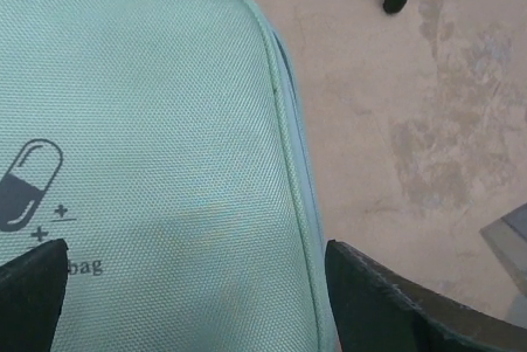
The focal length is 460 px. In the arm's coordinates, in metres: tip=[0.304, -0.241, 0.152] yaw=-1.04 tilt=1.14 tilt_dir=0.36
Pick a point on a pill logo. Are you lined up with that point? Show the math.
Pill logo: at (14, 201)
Going straight down, the gripper lands at: (167, 259)
Gap right in the image ≈ -0.057 m
Gap up in the image ≈ 0.019 m
Image right, in the arm's axes = (cos(yaw), sin(yaw)) = (cos(-1.04), sin(-1.04)) = (0.506, -0.862)
Image up, in the arm's axes = (-sin(yaw), cos(yaw)) = (0.862, 0.506)
Move = gap right * image right + gap up * image up = -0.057 * (0.506, -0.862) + 0.019 * (0.862, 0.506) = (-0.012, 0.059) m
Target = tip + move = (0.304, -0.241) + (-0.012, 0.059) = (0.292, -0.182) m
Length of the move = sqrt((-0.012)^2 + 0.059^2) = 0.060 m
Lined up (within 0.02 m)? 0.060 >= 0.02, so no
